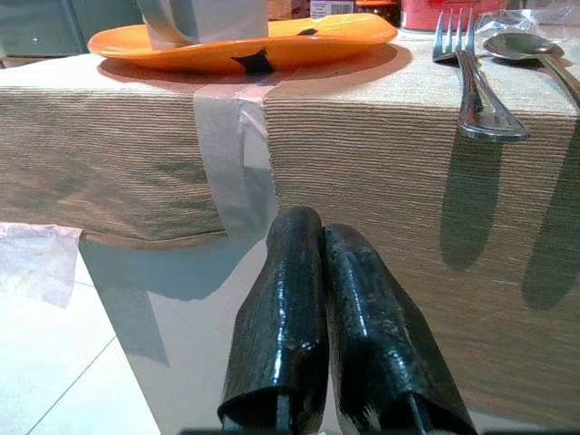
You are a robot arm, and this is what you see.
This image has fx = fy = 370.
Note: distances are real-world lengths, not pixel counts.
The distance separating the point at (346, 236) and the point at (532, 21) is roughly 0.24m.
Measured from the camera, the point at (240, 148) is 0.19m away.
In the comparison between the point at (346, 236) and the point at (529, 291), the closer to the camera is the point at (346, 236).
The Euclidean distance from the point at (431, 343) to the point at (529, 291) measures 0.15m.
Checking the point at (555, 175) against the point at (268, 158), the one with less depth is the point at (555, 175).
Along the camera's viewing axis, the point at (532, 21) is 0.23m out.
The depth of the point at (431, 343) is 0.06m.
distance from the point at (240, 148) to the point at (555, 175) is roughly 0.14m
